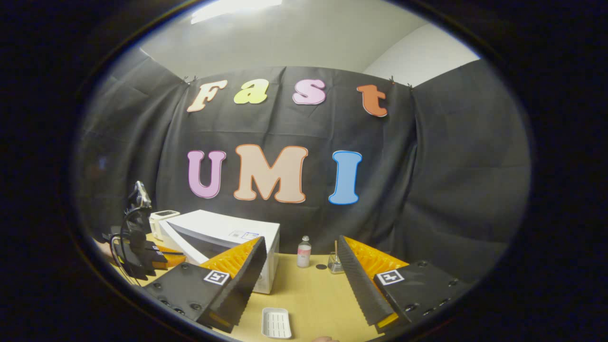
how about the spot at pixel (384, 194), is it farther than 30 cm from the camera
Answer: yes
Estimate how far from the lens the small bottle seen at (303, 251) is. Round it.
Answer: roughly 61 cm
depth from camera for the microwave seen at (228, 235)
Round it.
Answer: roughly 43 cm
